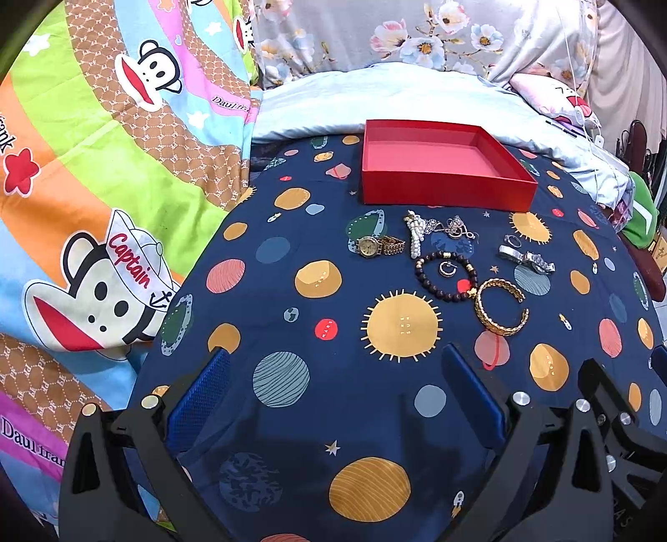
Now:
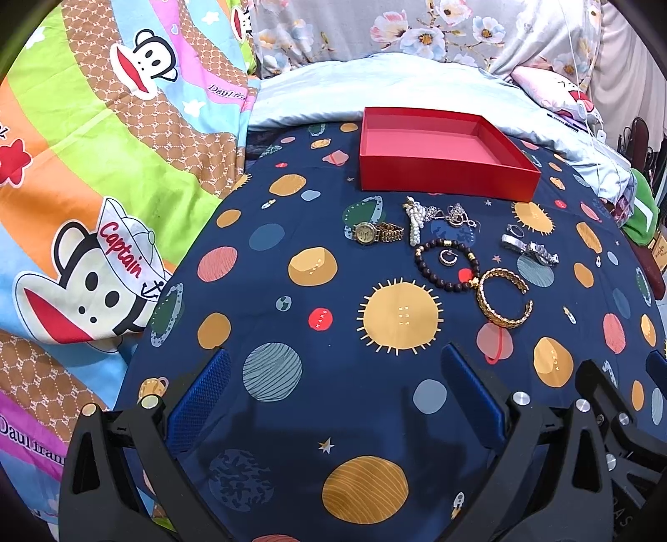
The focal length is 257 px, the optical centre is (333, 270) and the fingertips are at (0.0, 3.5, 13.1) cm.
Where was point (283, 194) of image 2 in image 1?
[288, 208]
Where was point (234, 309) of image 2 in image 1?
[242, 320]
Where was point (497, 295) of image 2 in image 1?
[494, 304]
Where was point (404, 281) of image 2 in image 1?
[406, 293]
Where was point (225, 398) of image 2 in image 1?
[232, 403]
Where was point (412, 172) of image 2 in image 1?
[413, 186]
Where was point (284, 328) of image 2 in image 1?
[291, 338]
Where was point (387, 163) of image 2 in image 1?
[389, 178]
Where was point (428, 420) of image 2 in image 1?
[425, 426]
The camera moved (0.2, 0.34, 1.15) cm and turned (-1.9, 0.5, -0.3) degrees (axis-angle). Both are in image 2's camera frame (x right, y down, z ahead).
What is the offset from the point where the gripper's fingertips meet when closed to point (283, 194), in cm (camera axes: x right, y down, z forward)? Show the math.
Same point in image 1: (288, 208)
Lens distortion: small
With the camera's turn undone = (288, 208) rotated by (1.9, -0.5, 0.3) degrees = (286, 199)
Shift in y = 199 - 194 = 5 px, too small to triangulate
Depth ≈ 32.7 cm
Right of the camera ≈ -6.7 cm
Down from the camera ≈ -10.1 cm
From the fingertips = (right, down, depth) - fingertips = (-6.7, -10.1, 32.7) - (0.0, 3.5, 13.1) = (-6.7, -13.6, 19.6) cm
Is that point where the fingertips would close? no
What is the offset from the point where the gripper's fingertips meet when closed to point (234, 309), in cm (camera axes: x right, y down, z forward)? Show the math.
Same point in image 1: (242, 320)
Lens distortion: small
With the camera's turn undone = (242, 320) rotated by (1.9, -0.5, 0.3) degrees = (240, 311)
Shift in x = 240 - 234 = 6 px, too small to triangulate
Depth ≈ 21.8 cm
Right of the camera ≈ -9.0 cm
Down from the camera ≈ 3.5 cm
From the fingertips = (right, down, depth) - fingertips = (-9.0, 3.5, 21.8) - (0.0, 3.5, 13.1) = (-9.0, 0.0, 8.7) cm
Is that point where the fingertips would close? no
